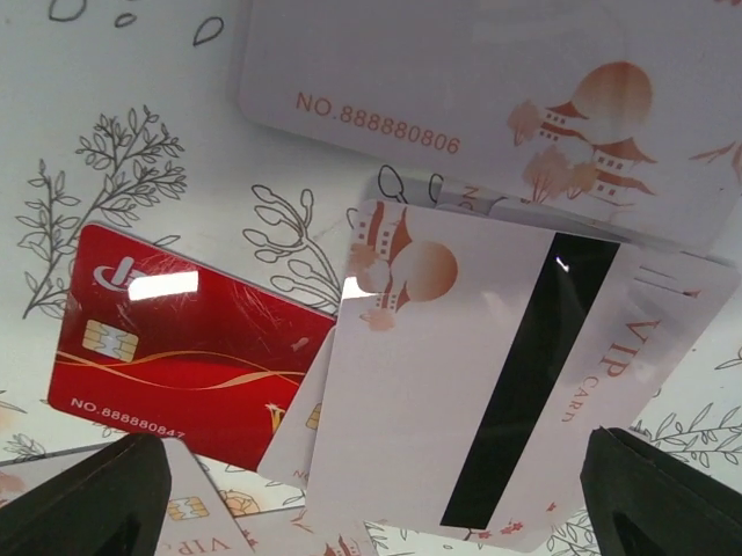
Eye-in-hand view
[request] Scanning upward from the bottom edge of the image, which of the white card at [284, 463] or the red card at [189, 348] do you hit first?
[reply] the white card
[request] Suppose the red card at [189, 348] was the goal and the gripper had been traveling to the right as the camera sees it. Has it stopped short or overshot?
[reply] overshot
